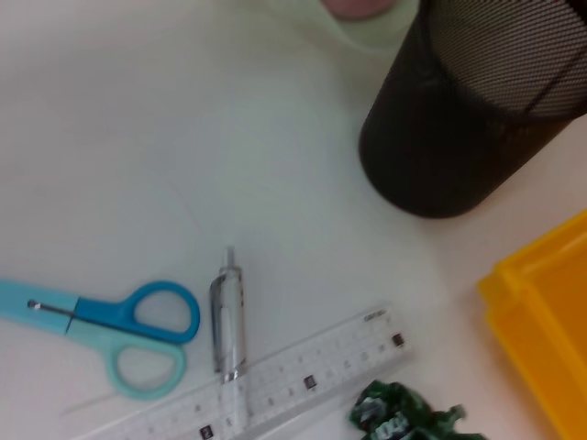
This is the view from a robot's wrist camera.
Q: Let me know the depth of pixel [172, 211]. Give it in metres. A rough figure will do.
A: 0.28
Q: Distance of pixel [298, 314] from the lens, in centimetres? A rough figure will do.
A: 27
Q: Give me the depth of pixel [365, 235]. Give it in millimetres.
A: 291
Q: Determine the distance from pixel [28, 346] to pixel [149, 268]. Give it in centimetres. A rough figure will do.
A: 6
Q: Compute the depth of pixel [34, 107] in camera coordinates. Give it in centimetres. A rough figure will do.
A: 29
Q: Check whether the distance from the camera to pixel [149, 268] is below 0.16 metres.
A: No
